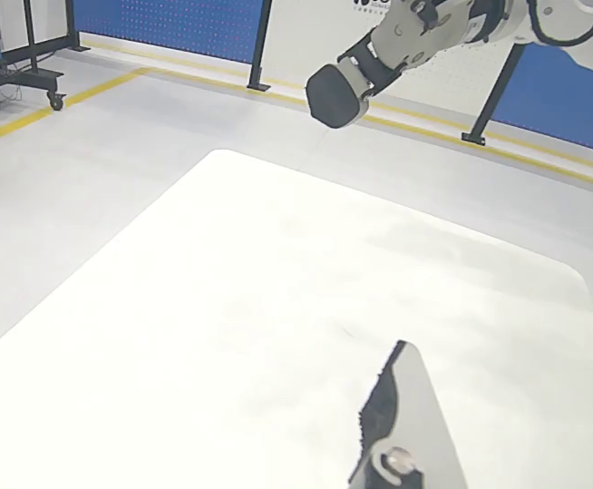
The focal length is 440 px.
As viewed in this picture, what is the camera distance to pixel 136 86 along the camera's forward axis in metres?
2.948

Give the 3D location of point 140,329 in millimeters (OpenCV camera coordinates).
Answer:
(-147, 80, 401)

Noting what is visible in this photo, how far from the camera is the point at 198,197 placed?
2.111ft

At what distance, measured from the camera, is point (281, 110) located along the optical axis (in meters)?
3.071

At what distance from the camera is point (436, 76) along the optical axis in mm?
3192

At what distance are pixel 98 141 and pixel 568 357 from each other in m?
2.143

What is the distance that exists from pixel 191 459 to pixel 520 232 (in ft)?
7.465

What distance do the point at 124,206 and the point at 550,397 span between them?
1567mm

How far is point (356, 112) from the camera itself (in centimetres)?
44.8

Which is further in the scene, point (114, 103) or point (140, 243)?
point (114, 103)

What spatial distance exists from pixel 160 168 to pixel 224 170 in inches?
55.99

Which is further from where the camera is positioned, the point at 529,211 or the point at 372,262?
the point at 529,211

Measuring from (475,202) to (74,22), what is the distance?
3137 mm

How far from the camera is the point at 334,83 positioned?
450mm

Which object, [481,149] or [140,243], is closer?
[140,243]

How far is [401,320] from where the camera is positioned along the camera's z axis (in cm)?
53.3

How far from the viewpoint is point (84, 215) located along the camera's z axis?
158.9 centimetres

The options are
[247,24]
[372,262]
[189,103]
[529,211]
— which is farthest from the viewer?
[247,24]

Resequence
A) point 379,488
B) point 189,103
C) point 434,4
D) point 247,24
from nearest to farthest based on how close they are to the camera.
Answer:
1. point 379,488
2. point 434,4
3. point 189,103
4. point 247,24

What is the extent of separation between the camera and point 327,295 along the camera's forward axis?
534 mm

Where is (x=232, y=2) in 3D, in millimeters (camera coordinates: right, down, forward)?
(-422, -1580, 3093)

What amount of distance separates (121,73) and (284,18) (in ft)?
3.782

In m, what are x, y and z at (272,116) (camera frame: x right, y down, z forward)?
(-0.158, -0.789, 2.929)
